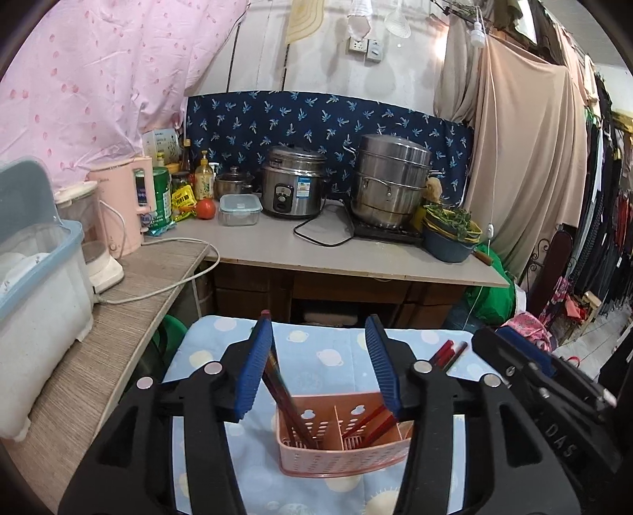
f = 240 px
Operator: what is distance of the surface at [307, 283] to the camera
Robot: 80 cm
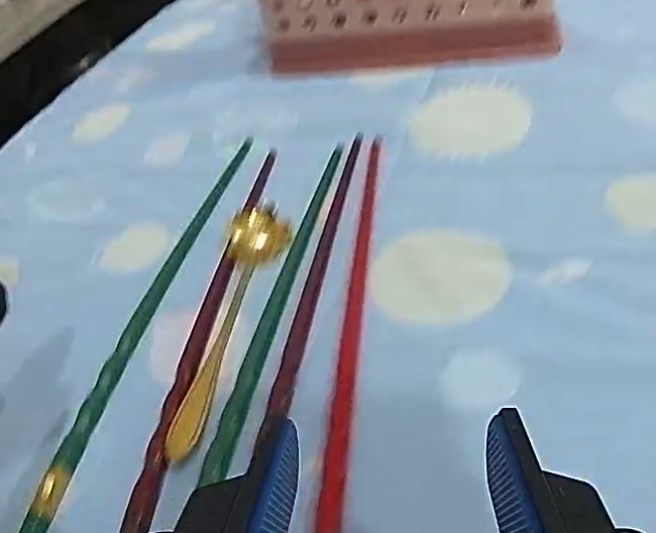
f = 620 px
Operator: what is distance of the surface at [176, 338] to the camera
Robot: 24 cm
